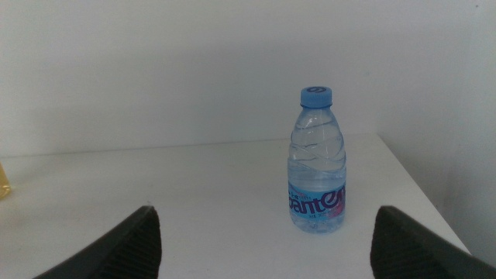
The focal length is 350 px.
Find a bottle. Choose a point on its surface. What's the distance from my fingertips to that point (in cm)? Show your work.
Where the fingertips would meet: pixel (267, 233), depth ~ 11.9 cm
Bottle: pixel (318, 154), depth ~ 36.7 cm
Forward = object depth - fingertip depth = 36.7 - 11.9 = 24.8 cm
Right of the fingertips ~ 6.7 cm
Down from the fingertips ~ -1.6 cm
Total distance = sqrt(forward**2 + right**2 + down**2) = sqrt(24.8**2 + 6.7**2 + (-1.6)**2) = 25.7 cm
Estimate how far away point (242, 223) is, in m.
0.44
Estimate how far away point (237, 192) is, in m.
0.51
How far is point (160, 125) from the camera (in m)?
0.66
